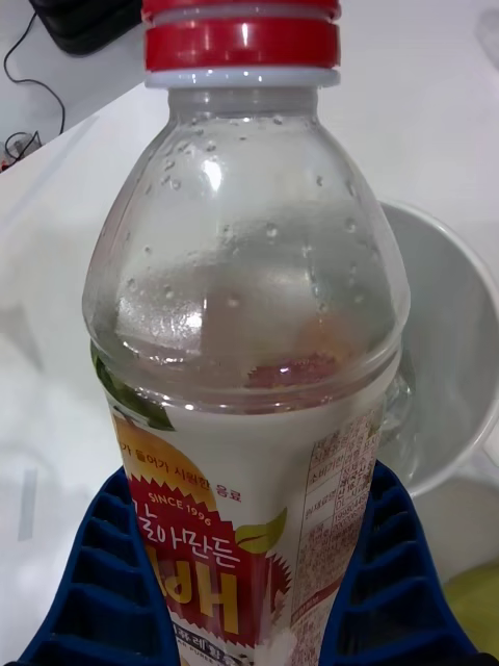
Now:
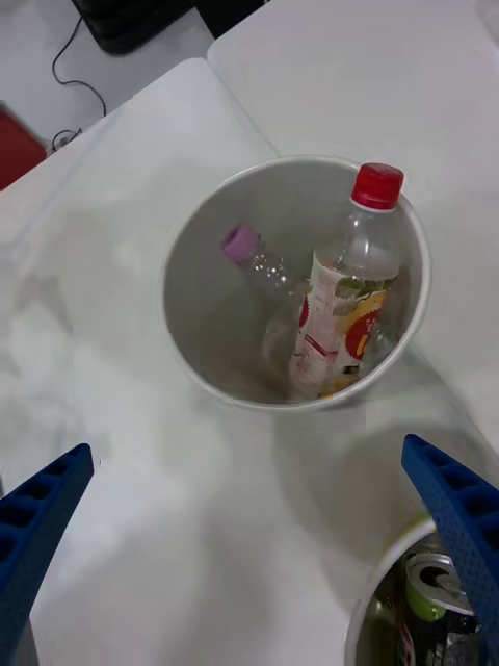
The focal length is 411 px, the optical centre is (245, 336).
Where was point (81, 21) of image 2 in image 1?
[36, 17]
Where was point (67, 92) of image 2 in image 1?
[20, 91]
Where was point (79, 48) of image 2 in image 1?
[34, 45]
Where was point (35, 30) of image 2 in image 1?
out of view
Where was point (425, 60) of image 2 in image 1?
[426, 83]
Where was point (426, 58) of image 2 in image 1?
[427, 81]
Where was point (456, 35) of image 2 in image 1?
[456, 59]
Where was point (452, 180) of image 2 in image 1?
[462, 209]
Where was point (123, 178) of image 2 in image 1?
[99, 194]
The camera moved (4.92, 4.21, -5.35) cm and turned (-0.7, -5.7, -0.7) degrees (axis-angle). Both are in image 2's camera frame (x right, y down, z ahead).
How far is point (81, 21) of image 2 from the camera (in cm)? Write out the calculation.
Same point in image 1: (36, 17)
Lens distortion: too large to triangulate
Depth ≈ 221.4 cm
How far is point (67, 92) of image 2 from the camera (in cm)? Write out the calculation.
Same point in image 1: (20, 91)
Lens distortion: small
Corrected for the turn = (20, 91) rotated by (0.7, 5.7, 0.7) degrees = (72, 93)
Disparity in x = 72 − 67 = 5 px, too small to triangulate
Depth ≈ 206.6 cm
